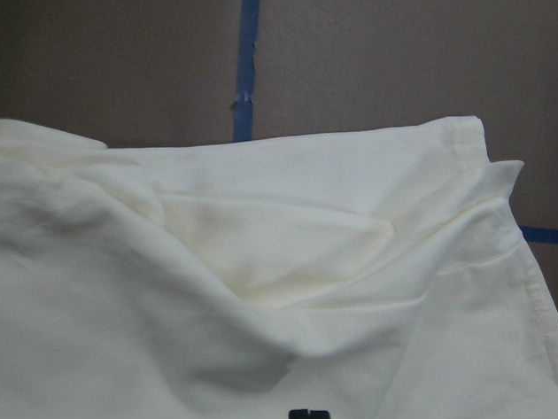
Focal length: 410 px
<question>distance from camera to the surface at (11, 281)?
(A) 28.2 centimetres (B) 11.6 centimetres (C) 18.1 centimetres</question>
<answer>C</answer>
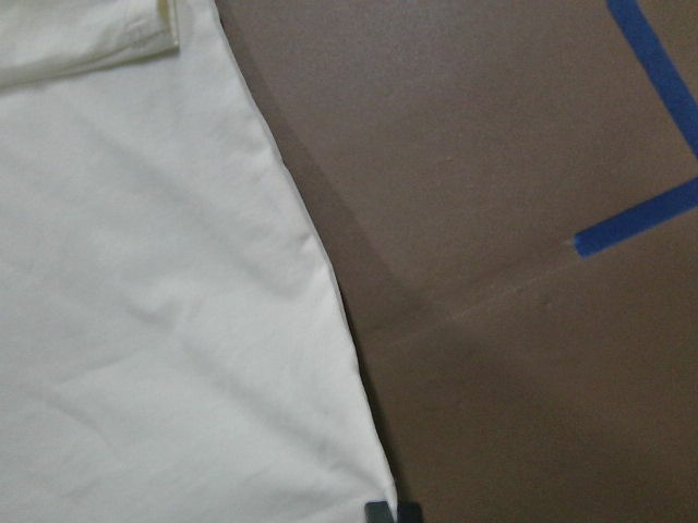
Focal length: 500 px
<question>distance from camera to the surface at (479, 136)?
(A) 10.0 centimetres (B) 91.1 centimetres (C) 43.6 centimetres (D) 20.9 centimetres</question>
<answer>D</answer>
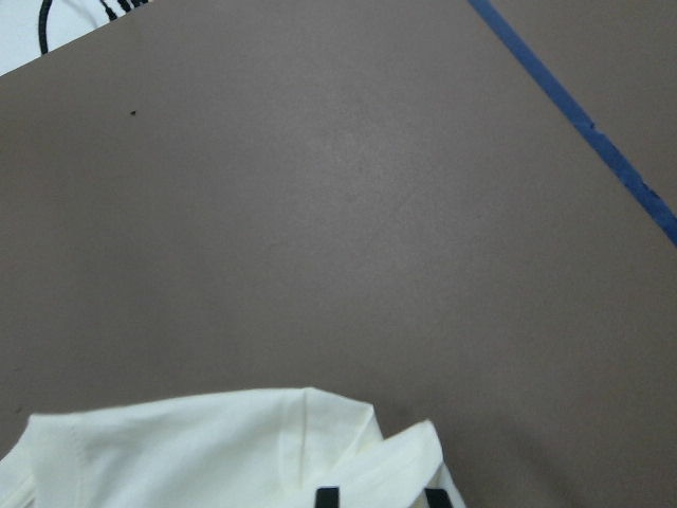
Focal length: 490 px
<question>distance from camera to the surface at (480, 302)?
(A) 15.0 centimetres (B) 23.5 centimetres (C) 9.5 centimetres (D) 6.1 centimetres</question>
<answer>B</answer>
